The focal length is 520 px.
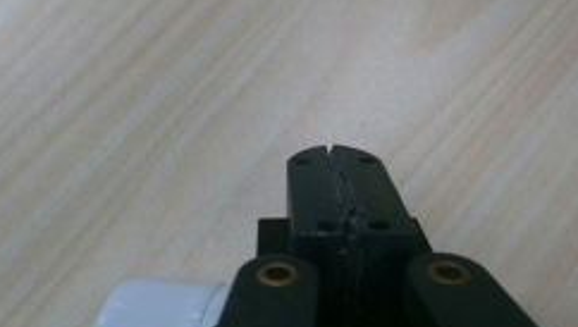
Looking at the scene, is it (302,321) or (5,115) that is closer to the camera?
(302,321)

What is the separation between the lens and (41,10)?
0.485 feet

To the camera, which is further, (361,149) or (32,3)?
(32,3)

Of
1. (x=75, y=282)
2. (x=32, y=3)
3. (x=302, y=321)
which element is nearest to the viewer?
(x=302, y=321)

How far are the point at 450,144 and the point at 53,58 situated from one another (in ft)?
0.355

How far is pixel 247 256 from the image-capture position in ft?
0.395

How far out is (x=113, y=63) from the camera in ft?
0.460

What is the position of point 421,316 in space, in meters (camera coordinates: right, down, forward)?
(0.017, 0.020, 0.067)

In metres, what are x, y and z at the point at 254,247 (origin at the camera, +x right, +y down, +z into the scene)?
(-0.008, 0.019, 0.121)

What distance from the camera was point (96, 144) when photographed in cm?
13.3

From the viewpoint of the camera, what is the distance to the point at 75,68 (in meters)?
0.141

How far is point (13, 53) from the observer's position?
14.4 centimetres

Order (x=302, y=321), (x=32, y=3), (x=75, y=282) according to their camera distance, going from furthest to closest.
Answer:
(x=32, y=3) > (x=75, y=282) > (x=302, y=321)

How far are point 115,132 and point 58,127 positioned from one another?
1.6 centimetres

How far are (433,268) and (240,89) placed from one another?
7.7 centimetres

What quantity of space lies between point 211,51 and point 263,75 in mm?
16

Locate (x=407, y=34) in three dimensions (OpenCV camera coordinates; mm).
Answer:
(31, -34, 135)

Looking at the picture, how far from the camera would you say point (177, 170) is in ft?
0.422

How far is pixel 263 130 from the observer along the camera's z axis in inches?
5.12

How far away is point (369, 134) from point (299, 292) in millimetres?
66

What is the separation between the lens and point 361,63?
13.3 cm

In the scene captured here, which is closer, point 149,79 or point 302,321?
point 302,321

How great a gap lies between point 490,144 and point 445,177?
1.4 cm
